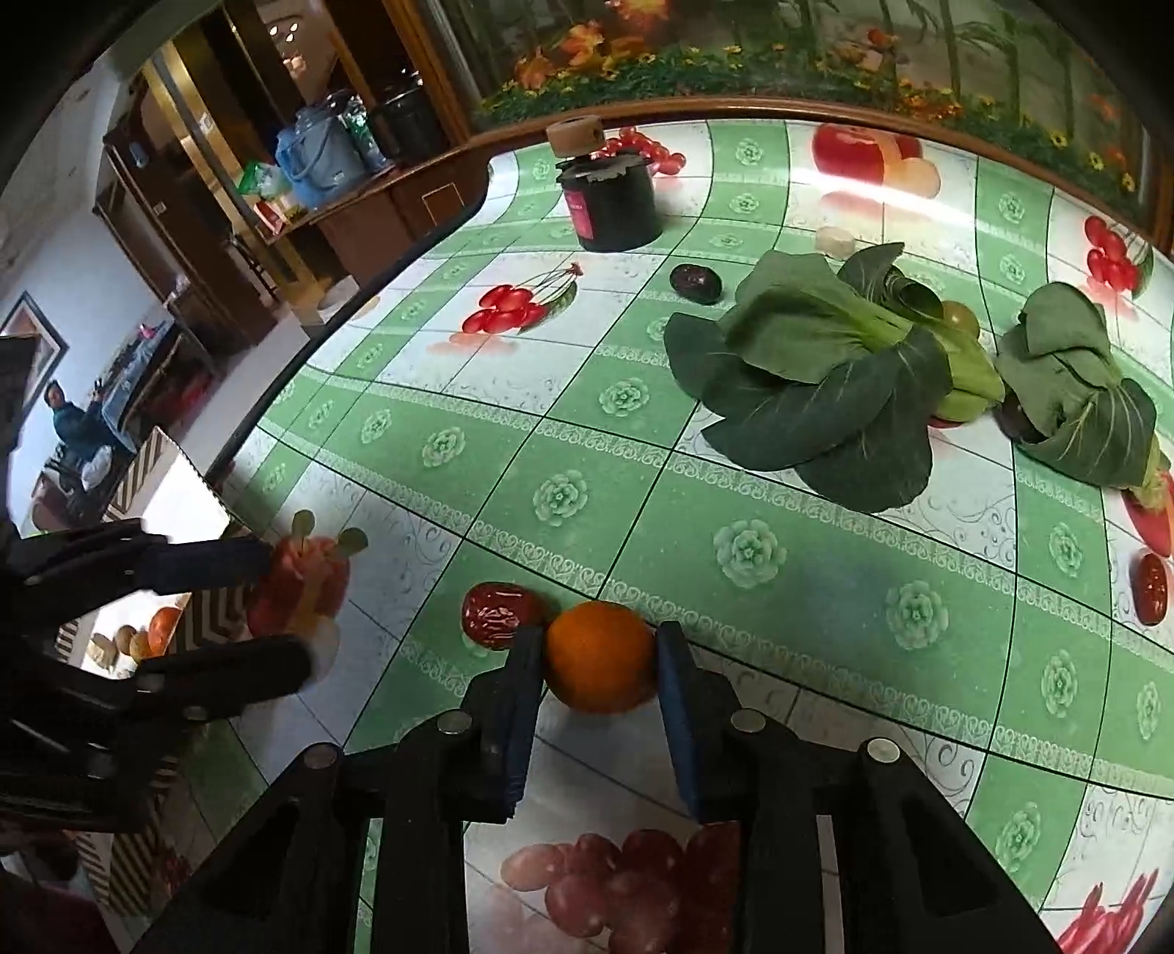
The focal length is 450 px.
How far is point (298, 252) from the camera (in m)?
1.335
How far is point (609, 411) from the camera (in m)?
0.180
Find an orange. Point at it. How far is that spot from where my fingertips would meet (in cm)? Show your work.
Where the fingertips would meet: pixel (594, 646), depth ≈ 12.9 cm
Orange: pixel (601, 650), depth ≈ 10.9 cm
Ahead = object depth - fingertip depth = 10.9 - 12.9 = -2.0 cm
Right of the fingertips ≈ 0.2 cm
Down from the fingertips ≈ -0.5 cm
Distance = √(ahead² + right² + down²) = √((-2.0)² + 0.2² + (-0.5)²) = 2.1 cm
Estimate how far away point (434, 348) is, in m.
0.244
